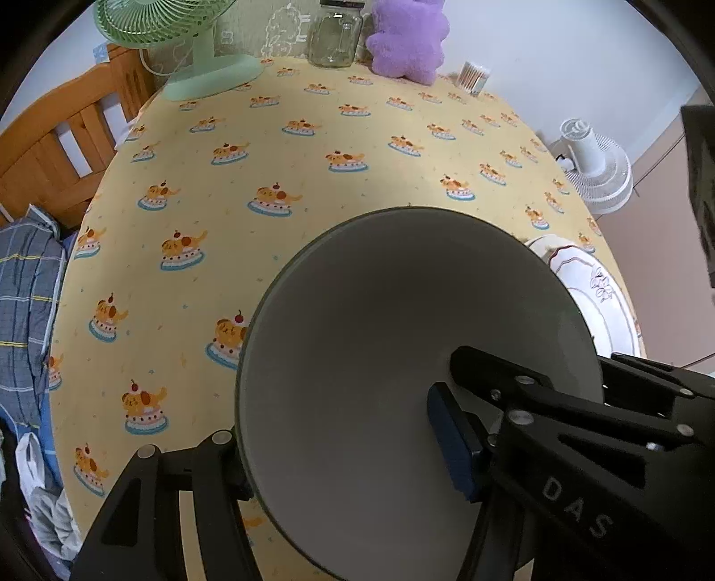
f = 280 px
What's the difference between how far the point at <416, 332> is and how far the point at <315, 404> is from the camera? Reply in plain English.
Looks like 1.1 inches.
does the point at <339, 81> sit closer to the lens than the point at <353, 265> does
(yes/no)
No
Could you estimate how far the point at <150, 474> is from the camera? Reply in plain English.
About 2.0 inches.
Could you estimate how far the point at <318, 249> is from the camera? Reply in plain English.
Looks like 2.9 inches.
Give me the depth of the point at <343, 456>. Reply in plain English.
Around 3.4 inches.
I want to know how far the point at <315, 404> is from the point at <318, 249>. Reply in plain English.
About 1.8 inches apart.
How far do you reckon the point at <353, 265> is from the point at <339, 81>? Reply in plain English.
Somewhere around 15.7 inches.
